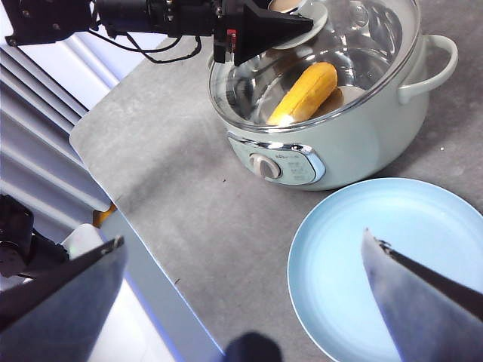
(1) If this image were rotated 180 degrees, which side of the gripper would the steamer be on, left or right? Format: JSON
Solution: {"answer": "left"}
(2) Panning which way, left or right, would be sensible if you want the steamer centred in the shot? Format: JSON
Solution: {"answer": "right"}
